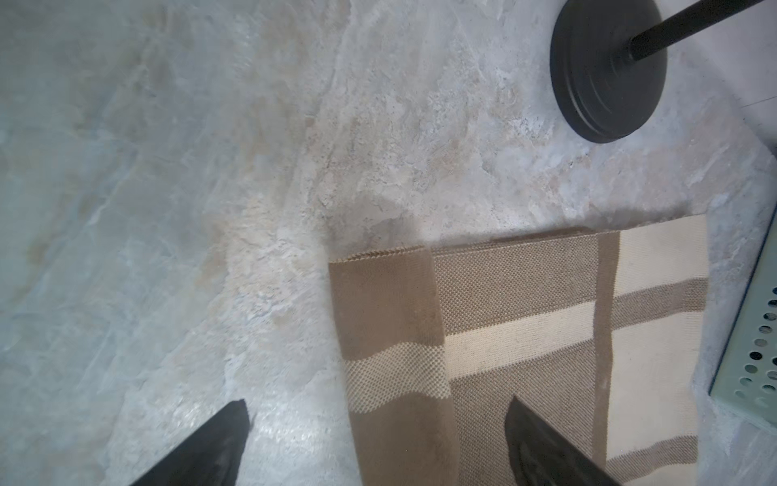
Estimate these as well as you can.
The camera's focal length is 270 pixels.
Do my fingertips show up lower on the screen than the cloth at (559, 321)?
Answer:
Yes
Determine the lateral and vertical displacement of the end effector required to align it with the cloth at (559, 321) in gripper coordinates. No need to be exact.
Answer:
Right 15 centimeters, down 7 centimeters
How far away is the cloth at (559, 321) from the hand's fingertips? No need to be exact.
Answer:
About 20 centimeters
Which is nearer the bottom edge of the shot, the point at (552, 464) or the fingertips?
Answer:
The point at (552, 464)
